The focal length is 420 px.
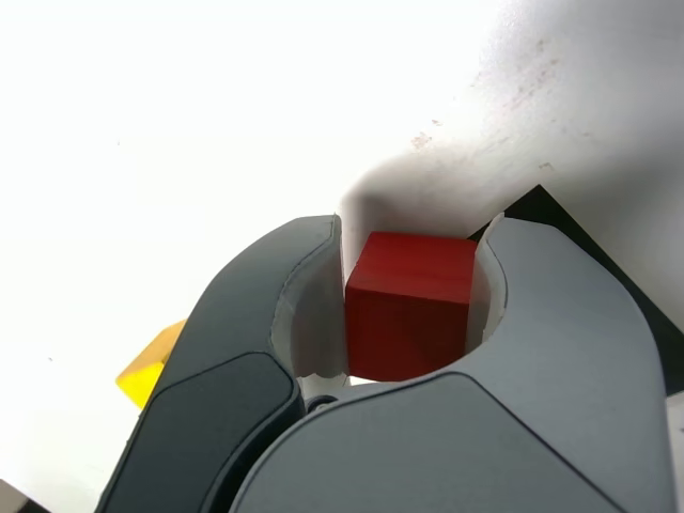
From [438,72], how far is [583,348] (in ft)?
0.325

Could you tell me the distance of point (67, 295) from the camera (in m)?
0.244

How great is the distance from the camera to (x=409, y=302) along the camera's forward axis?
0.120 meters

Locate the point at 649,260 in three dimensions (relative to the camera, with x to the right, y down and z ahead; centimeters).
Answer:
(10.7, 0.1, 14.3)

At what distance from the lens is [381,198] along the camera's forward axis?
0.521ft

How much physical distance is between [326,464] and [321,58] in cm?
12.7

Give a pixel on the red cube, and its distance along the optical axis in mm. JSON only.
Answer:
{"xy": [408, 305], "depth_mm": 120}

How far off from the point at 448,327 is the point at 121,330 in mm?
206

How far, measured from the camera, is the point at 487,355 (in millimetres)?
66

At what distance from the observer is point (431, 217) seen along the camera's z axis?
15.7cm

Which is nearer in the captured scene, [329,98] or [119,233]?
[329,98]

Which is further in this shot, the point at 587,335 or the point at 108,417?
the point at 108,417

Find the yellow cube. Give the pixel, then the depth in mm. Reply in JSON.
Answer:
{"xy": [150, 363], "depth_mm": 190}

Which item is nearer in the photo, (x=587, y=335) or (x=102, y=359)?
(x=587, y=335)

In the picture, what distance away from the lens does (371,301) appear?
123 millimetres

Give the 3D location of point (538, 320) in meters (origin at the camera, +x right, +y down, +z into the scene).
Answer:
(0.035, 0.011, 0.072)

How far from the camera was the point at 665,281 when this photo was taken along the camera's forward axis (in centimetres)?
14.5

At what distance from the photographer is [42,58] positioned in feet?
0.551
